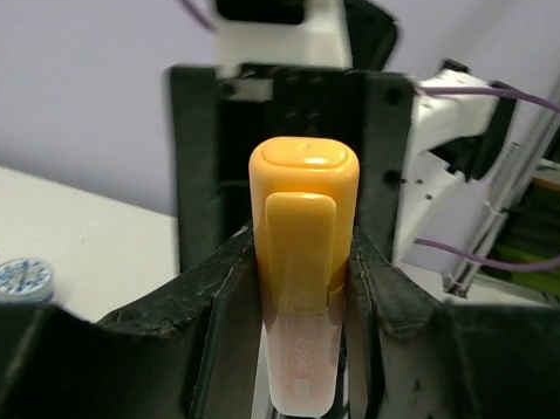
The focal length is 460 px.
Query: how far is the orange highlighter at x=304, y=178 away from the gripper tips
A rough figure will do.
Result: 6 cm
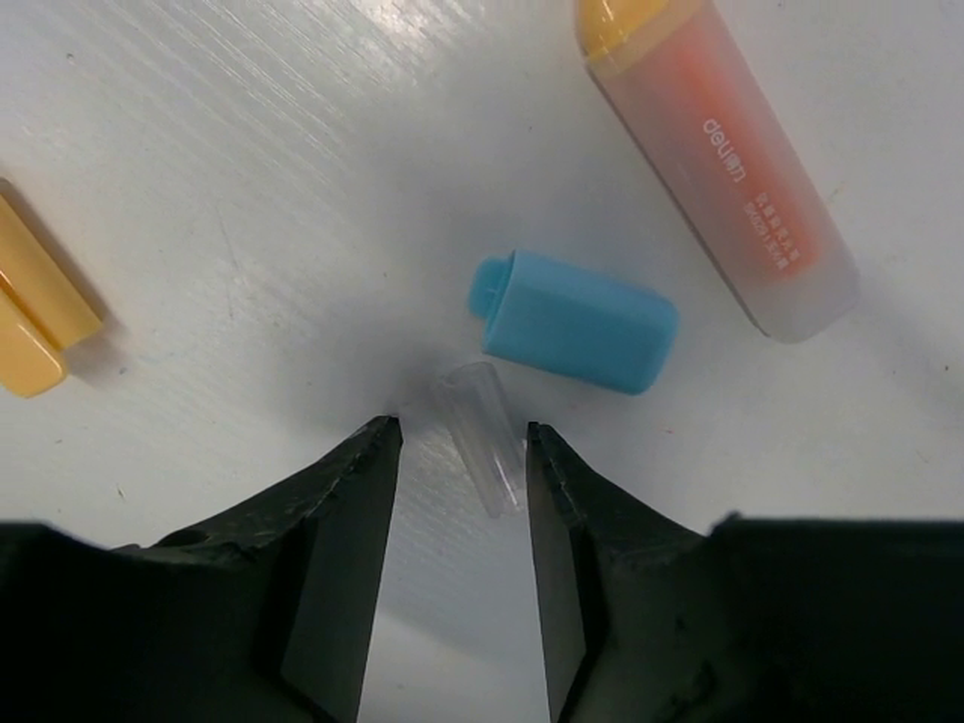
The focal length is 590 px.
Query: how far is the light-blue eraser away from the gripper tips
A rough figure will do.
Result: 4 cm
